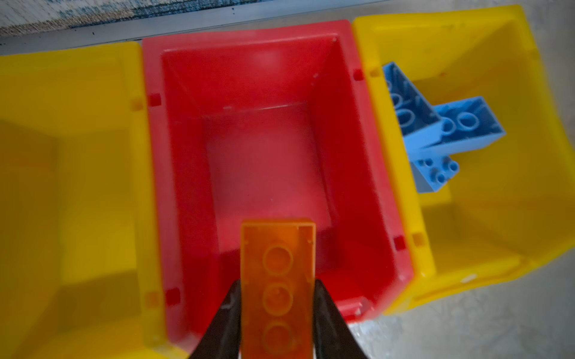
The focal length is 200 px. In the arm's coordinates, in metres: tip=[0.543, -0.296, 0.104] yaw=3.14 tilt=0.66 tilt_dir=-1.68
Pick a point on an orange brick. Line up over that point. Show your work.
Orange brick: pixel (278, 248)
Going straight down, the gripper lands at: (274, 289)
Gap right in the image ≈ 0.001 m
Gap up in the image ≈ 0.019 m
Image right, in the arm's axes = (cos(yaw), sin(yaw)) = (cos(3.14), sin(3.14)) = (-1.000, 0.002)
Image up, in the arm's axes = (-sin(yaw), cos(yaw)) = (-0.002, -1.000)
Move = gap right × image right + gap up × image up = 0.001 × (-1.000, 0.002) + 0.019 × (-0.002, -1.000) = (-0.001, -0.019) m
Target = tip + move = (0.543, -0.296) + (-0.001, -0.019) = (0.542, -0.315) m
Distance to move = √((-0.001)² + (-0.019)²) = 0.019 m
Lined up before the move (within 0.02 m)? 0.019 < 0.02, so yes
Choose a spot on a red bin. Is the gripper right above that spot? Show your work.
Red bin: pixel (342, 156)
Going straight down, the gripper lands at: (274, 289)
Gap right in the image ≈ 0.050 m
Gap up in the image ≈ 0.069 m
Image right, in the arm's axes = (cos(yaw), sin(yaw)) = (cos(3.14), sin(3.14)) = (-1.000, 0.002)
Image up, in the arm's axes = (-sin(yaw), cos(yaw)) = (-0.002, -1.000)
Move = gap right × image right + gap up × image up = 0.050 × (-1.000, 0.002) + 0.069 × (-0.002, -1.000) = (-0.050, -0.069) m
Target = tip + move = (0.543, -0.296) + (-0.050, -0.069) = (0.493, -0.365) m
Distance to move = √((-0.050)² + (-0.069)²) = 0.085 m
Lined up (within 0.02 m)? 0.085 ≥ 0.02, so no
